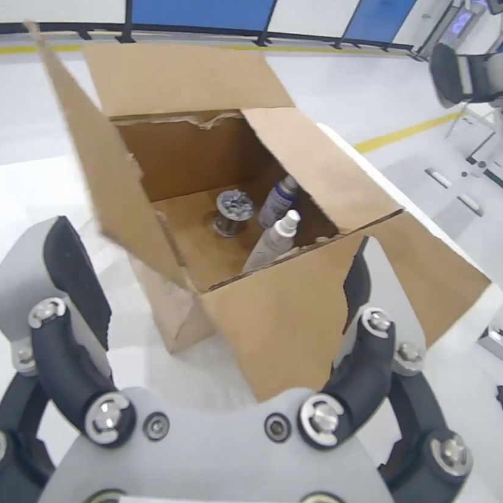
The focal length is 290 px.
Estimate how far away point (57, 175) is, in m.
0.465
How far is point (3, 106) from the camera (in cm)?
143.4
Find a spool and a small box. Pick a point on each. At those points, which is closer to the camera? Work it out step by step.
Spool: at (235, 206), depth ≈ 43.3 cm
Small box: at (187, 124), depth ≈ 38.5 cm
Compare the depths: 38.5 < 43.3
Answer: small box
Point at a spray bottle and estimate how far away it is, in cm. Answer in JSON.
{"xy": [275, 242], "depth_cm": 34.4}
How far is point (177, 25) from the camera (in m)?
2.307
